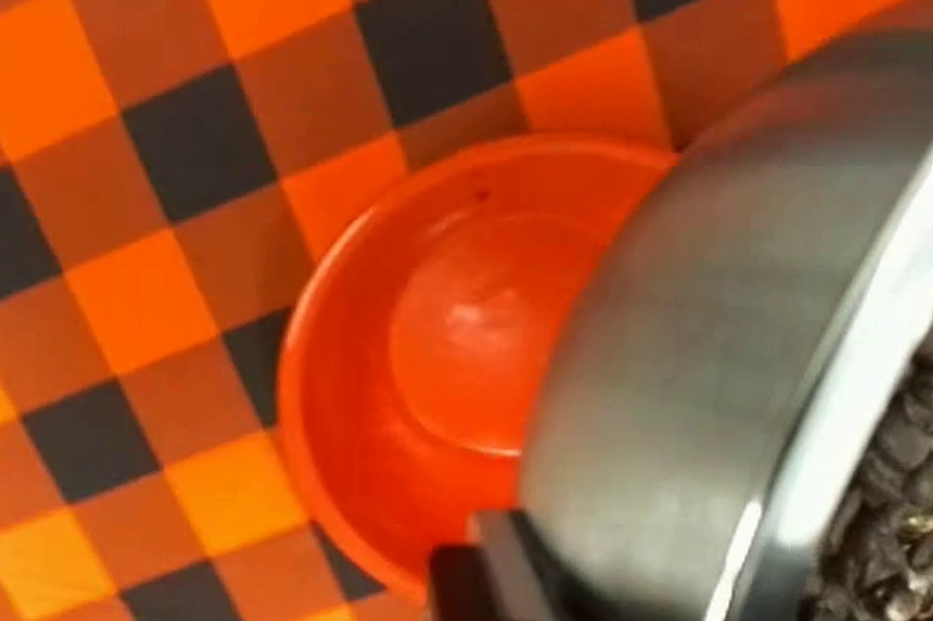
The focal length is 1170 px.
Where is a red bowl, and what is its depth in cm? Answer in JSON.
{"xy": [454, 350], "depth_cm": 40.9}
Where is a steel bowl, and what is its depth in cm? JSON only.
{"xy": [742, 267], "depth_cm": 12.1}
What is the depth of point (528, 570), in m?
0.15
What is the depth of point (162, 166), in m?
0.39
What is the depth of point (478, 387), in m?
0.41
